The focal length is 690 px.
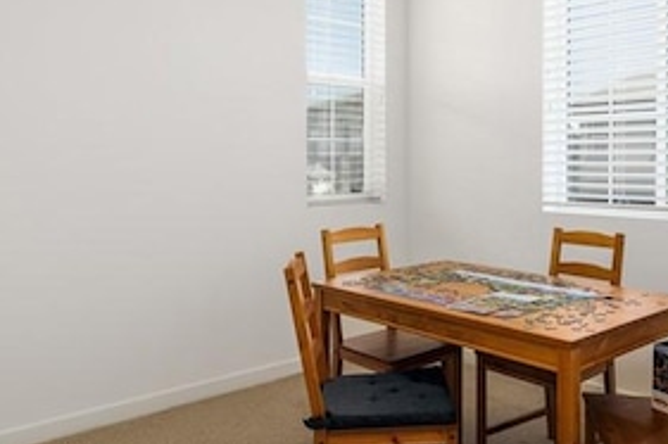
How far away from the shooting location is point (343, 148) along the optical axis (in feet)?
13.7

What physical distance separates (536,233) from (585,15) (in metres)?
1.15

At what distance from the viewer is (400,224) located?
435 cm

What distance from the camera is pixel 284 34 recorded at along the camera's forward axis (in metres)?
3.76

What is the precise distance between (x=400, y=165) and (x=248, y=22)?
51.2 inches

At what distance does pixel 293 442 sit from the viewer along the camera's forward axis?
3.00 meters

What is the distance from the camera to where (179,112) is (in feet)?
11.3

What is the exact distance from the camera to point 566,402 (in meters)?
1.75

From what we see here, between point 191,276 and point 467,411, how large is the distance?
148 cm

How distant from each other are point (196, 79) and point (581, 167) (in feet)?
6.44

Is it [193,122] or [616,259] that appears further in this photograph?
[193,122]

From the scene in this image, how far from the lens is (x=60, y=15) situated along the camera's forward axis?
122 inches

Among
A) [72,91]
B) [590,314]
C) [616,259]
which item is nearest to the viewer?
[590,314]

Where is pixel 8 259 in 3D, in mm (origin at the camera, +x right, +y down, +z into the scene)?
(-1287, 139, 3058)

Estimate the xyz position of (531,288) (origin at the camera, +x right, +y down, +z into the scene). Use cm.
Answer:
(72, 24, 244)

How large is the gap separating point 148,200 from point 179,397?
0.96m

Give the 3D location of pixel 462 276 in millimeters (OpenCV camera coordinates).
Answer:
(512, 209, 2681)

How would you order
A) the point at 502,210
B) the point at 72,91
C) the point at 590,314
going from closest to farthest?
the point at 590,314 < the point at 72,91 < the point at 502,210

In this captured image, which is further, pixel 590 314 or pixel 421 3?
pixel 421 3

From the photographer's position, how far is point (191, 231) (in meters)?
3.54

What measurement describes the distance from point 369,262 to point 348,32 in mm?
1610

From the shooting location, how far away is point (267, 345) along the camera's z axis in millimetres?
3815

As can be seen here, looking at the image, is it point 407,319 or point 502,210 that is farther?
point 502,210
